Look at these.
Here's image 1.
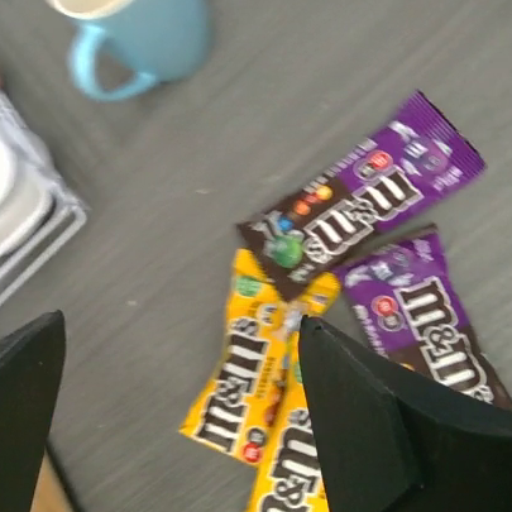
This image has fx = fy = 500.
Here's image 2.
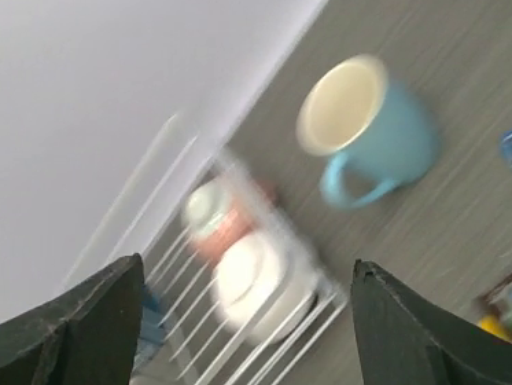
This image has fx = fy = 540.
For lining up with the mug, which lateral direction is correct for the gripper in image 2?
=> Right.
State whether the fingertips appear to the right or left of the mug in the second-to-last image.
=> Right.
